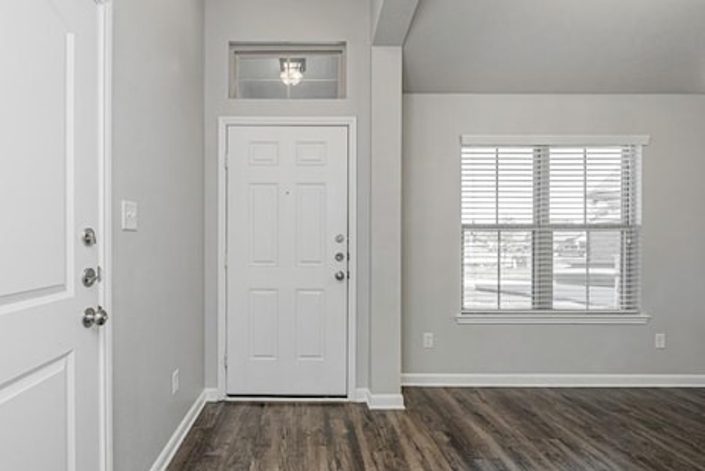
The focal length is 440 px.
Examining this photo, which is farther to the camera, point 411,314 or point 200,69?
point 411,314

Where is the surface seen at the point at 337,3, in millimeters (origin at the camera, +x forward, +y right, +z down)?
(3079, -115, -1601)

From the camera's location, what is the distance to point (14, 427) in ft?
3.30

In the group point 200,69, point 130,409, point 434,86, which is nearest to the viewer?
point 130,409

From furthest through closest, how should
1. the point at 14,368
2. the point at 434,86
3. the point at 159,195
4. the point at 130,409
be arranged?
the point at 434,86 → the point at 159,195 → the point at 130,409 → the point at 14,368

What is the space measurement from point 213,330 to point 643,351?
10.9 ft

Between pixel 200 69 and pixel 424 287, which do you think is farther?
pixel 424 287

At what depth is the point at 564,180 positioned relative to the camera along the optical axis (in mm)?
3663

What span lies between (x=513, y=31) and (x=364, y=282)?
1979mm

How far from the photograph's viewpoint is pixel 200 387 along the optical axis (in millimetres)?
2857

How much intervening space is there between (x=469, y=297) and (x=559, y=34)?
1974 mm

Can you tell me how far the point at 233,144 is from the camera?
3014 millimetres

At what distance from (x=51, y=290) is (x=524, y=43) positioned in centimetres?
323

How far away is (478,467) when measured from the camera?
2.24 m

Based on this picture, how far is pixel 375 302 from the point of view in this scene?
2.97 meters

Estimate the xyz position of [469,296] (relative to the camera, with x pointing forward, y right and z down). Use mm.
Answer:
(3604, 918, 486)

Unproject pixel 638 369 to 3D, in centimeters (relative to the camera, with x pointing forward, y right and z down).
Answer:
(366, 222, 105)

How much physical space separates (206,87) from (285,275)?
1.41 metres

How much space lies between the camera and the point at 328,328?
309cm

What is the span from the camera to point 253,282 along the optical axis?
3.05m

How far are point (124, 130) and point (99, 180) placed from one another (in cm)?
30

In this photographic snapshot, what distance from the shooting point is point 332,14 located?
308 centimetres

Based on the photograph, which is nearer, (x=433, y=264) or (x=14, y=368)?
(x=14, y=368)
